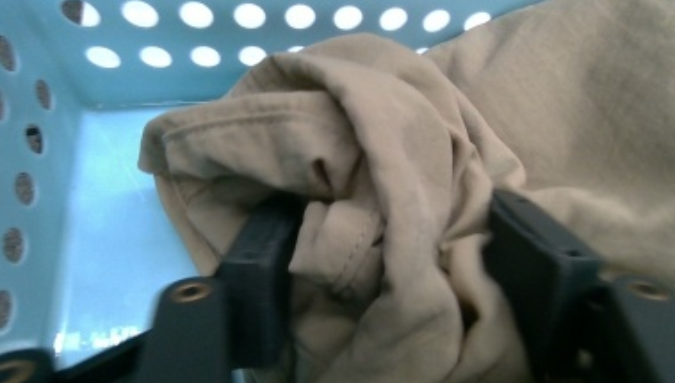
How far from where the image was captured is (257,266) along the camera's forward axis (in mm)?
67

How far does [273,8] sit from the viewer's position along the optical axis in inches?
4.57

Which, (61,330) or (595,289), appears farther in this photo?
(61,330)

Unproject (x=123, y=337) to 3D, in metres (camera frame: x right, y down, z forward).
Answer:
(-0.061, 0.042, 0.111)

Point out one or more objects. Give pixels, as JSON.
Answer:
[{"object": "beige cloth", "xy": [390, 164]}]

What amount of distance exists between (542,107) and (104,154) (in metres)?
0.140

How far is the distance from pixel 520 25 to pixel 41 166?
0.140 m

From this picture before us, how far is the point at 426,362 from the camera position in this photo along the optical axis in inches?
2.72

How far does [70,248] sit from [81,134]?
0.038 m

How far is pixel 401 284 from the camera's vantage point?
0.066 m

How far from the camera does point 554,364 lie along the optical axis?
69 millimetres

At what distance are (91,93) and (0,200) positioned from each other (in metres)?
0.051

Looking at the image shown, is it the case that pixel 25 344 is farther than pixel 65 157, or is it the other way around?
pixel 65 157

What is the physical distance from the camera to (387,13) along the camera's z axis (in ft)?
0.404

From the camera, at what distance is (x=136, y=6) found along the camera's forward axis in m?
0.109

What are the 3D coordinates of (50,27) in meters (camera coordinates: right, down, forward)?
(-0.080, -0.046, 0.110)

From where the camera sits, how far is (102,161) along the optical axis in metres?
0.130

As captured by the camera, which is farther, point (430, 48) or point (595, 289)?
point (430, 48)
